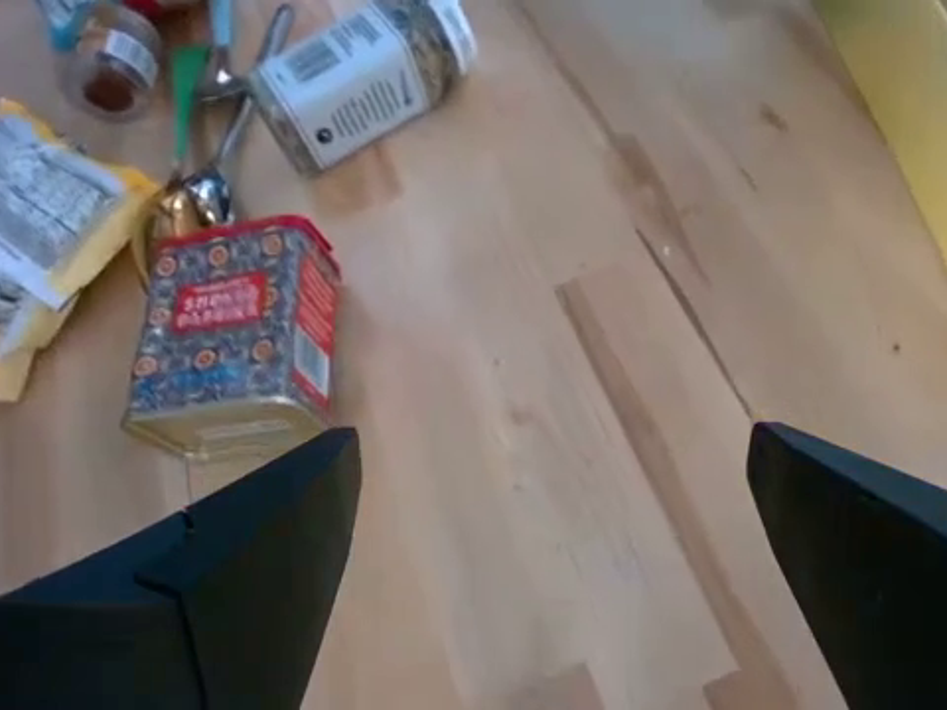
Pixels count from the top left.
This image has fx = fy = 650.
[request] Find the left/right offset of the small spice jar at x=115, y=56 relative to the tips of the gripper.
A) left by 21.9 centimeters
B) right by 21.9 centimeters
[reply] A
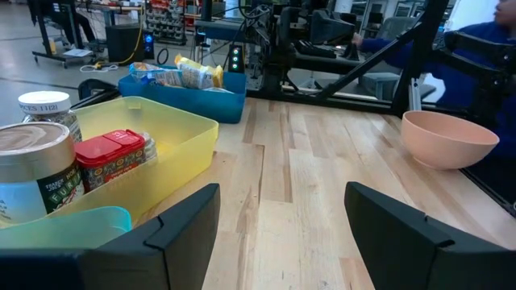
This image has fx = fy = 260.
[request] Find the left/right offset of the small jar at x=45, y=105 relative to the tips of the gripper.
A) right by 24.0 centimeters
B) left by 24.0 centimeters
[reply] B
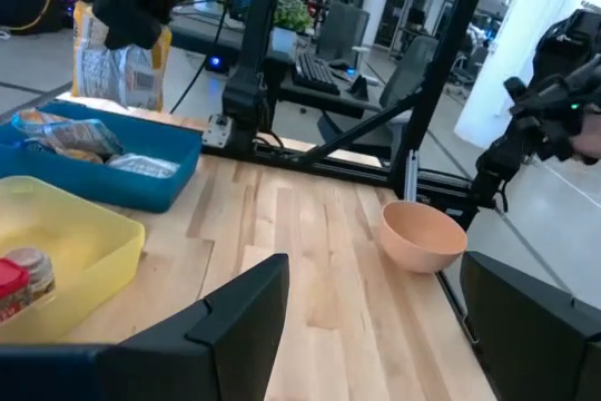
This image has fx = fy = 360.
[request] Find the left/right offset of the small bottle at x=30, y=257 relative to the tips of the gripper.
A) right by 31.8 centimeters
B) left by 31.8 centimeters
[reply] B
